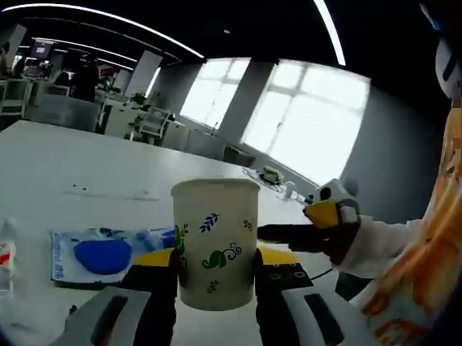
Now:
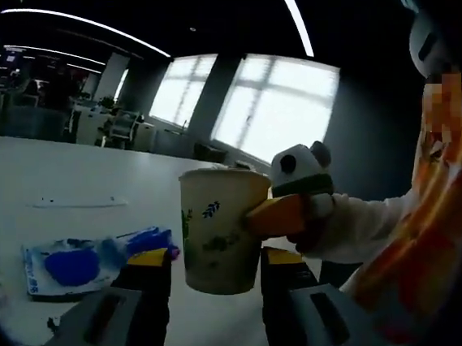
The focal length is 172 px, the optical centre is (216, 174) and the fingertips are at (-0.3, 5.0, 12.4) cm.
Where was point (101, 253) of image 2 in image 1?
[135, 244]
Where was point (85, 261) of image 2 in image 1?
[117, 251]
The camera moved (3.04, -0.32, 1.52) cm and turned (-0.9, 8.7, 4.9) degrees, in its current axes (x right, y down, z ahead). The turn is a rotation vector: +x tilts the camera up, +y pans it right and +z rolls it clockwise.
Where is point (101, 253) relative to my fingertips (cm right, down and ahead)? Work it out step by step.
Same point in image 1: (135, 244)
Lens distortion: too large to triangulate
Estimated depth ~ 24.7 cm
Right of the camera ~ -21.7 cm
Down from the camera ~ 14.9 cm
Offset = (right, down, depth) - fingertips = (-21.7, 14.9, 24.7) - (-0.3, 5.0, 12.4) = (-21.4, 9.9, 12.3) cm
Between the fingers? no
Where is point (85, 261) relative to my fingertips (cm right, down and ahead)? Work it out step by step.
Same point in image 1: (117, 251)
Lens distortion: too large to triangulate
Estimated depth ~ 21.0 cm
Right of the camera ~ -23.4 cm
Down from the camera ~ 15.5 cm
Offset = (right, down, depth) - fingertips = (-23.4, 15.5, 21.0) - (-0.3, 5.0, 12.4) = (-23.1, 10.5, 8.6) cm
Between the fingers? no
